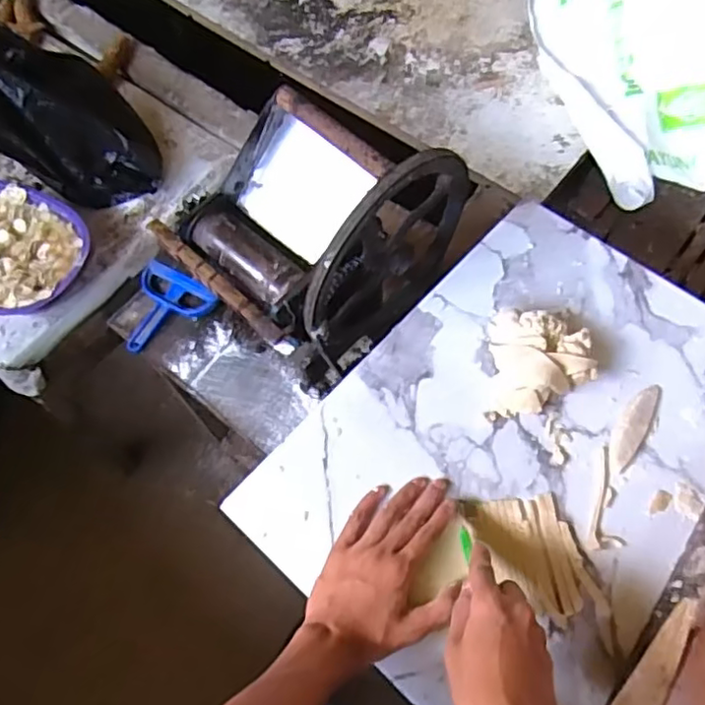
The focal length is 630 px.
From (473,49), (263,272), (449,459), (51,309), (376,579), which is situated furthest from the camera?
(473,49)

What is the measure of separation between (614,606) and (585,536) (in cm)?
6.1

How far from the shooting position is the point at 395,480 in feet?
2.011

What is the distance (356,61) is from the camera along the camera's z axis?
1182mm

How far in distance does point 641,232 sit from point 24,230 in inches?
42.57

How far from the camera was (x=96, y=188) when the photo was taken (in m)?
1.062

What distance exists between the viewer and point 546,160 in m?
1.050

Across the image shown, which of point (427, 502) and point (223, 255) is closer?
point (427, 502)

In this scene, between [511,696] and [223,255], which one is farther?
[223,255]

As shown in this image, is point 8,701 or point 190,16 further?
point 8,701

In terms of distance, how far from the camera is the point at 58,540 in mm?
1627

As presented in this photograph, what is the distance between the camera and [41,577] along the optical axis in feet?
5.258

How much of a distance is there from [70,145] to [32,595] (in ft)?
3.842

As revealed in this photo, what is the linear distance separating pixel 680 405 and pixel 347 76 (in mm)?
848

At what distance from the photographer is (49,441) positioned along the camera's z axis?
5.383 ft

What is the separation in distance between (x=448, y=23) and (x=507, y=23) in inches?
4.40

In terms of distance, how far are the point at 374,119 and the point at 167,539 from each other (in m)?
1.182

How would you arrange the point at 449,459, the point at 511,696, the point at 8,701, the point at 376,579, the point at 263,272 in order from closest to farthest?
1. the point at 511,696
2. the point at 376,579
3. the point at 449,459
4. the point at 263,272
5. the point at 8,701

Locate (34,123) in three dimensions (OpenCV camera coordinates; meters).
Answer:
(-0.486, -0.351, 0.967)

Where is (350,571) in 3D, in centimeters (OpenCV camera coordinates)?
(-0.2, 18.9, 54.6)

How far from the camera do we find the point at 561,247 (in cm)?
72.3

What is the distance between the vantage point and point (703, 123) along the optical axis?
0.980 meters

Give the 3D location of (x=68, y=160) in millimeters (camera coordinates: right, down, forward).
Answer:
(-459, -310, 1021)
